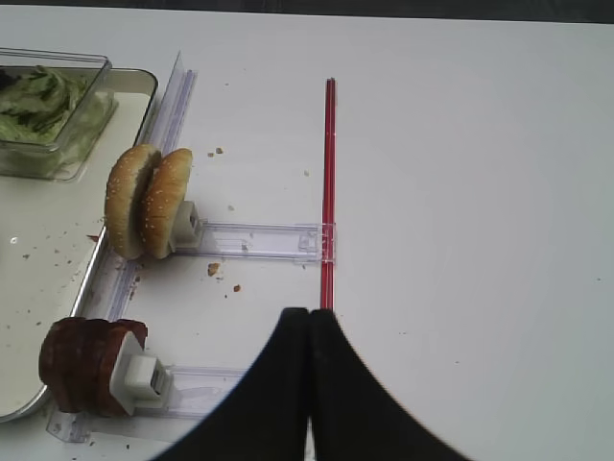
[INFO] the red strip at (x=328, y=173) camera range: 453 mm
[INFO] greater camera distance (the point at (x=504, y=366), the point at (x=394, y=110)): the point at (x=394, y=110)
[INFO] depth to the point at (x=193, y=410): 320 mm
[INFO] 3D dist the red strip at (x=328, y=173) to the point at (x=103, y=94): 248 mm
